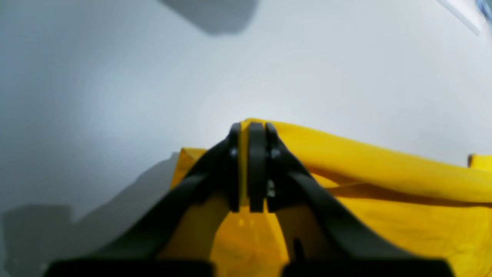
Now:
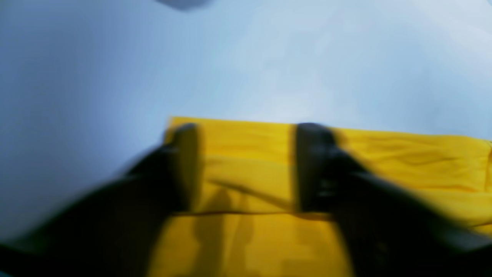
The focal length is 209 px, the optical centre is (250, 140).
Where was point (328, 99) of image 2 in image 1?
hidden
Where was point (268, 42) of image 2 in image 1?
[290, 98]
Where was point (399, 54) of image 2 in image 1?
[416, 130]
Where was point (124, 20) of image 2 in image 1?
[109, 39]
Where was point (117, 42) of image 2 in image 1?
[96, 71]
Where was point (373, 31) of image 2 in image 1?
[396, 100]
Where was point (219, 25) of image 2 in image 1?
[235, 67]
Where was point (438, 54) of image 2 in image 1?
[449, 133]
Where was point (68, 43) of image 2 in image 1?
[18, 61]
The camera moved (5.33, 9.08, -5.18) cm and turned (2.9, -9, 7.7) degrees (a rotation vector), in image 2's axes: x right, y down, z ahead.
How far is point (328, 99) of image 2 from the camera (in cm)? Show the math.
Same point in image 1: hidden, so can't triangulate
Estimated depth: about 27.7 cm
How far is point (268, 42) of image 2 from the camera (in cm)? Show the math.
Same point in image 1: (290, 98)
Lens distortion: small
Corrected for the turn = (290, 98) rotated by (-2.9, 9, -7.7) degrees = (319, 100)
Parallax in y = 100 - 42 = 58 px
Pixels from centre = 100 - 140 = -40 px
Depth = (focal length * move down - pixels from centre * move ahead) / parallax = (209 * 9.08 - (-40) * (-5.18)) / 58 = (1897.72 - 207.2) / 58 = 1690.52 / 58 = 29.1 cm
